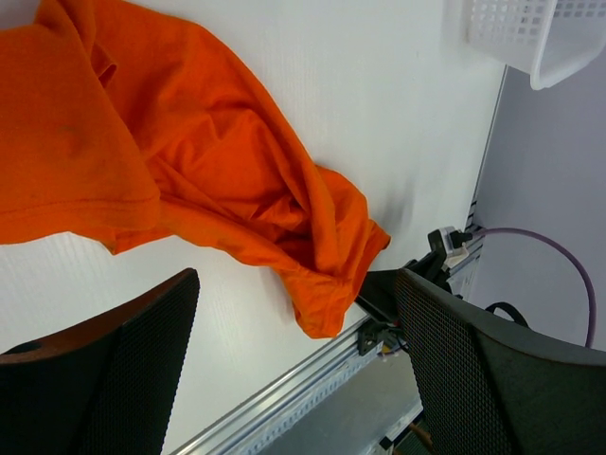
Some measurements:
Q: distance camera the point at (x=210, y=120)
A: Approx. 27.6 cm
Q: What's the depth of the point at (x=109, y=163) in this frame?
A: Approx. 21.3 cm
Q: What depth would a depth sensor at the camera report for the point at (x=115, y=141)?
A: Approx. 20.7 cm
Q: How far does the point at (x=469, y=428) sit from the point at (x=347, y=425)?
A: Approx. 76.3 cm
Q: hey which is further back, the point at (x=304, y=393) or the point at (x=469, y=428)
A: The point at (x=304, y=393)
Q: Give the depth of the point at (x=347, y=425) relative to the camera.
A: Approx. 75.8 cm
